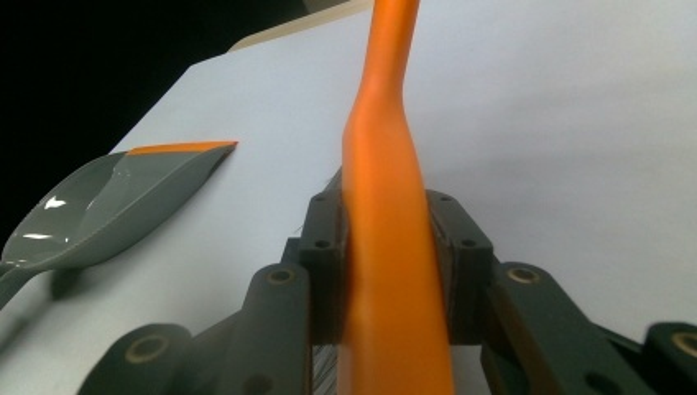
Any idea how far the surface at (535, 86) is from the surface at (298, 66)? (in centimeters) ~22.0 cm
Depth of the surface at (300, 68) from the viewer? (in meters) ~0.327 m
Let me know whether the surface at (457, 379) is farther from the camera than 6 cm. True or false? true
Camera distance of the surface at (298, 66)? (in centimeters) ~33.3 cm
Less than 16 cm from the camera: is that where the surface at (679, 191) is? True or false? true
